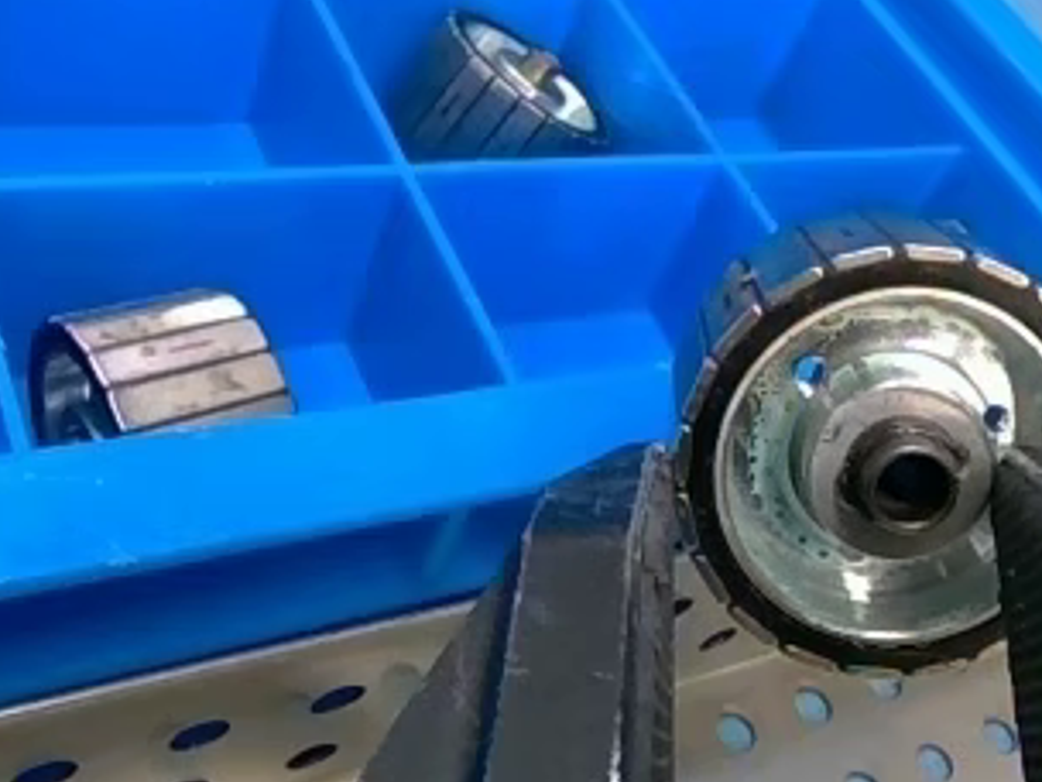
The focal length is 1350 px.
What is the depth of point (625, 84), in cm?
23.6
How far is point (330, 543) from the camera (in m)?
0.133
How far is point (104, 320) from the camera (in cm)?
15.3
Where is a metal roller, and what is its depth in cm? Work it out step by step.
Position in the image: (868, 358)
Edges: (742, 617), (999, 262)
Span in pixels = √((999 - 742)² + (617 - 262)²) = 438 px
Actual span ≈ 3.5 cm
Depth = focal length · actual span / span in pixels = 1350 · 3.5 / 438 = 10.8 cm
